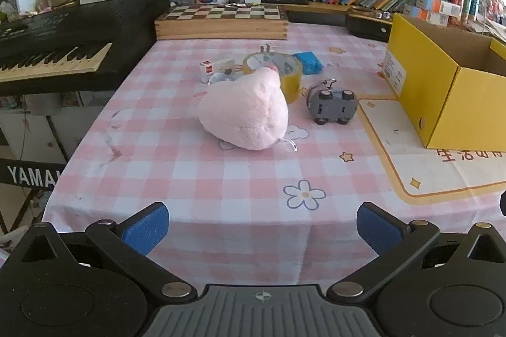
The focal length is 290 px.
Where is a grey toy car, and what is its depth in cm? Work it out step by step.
Pixel: (332, 106)
Endpoints: (305, 101), (357, 101)
Size in the image = 357 − 305 = 52 px
Actual size ≈ 6.7 cm
Depth = focal length × actual size / size in the image = 290 × 6.7 / 52 = 37.4 cm
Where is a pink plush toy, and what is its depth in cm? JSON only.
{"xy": [246, 116], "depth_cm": 28.4}
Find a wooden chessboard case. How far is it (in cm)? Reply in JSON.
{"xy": [221, 22], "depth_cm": 57.7}
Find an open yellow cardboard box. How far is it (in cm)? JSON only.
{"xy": [463, 86], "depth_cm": 27.3}
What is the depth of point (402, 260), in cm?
6.9
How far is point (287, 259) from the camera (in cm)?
27.8
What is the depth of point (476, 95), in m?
0.276
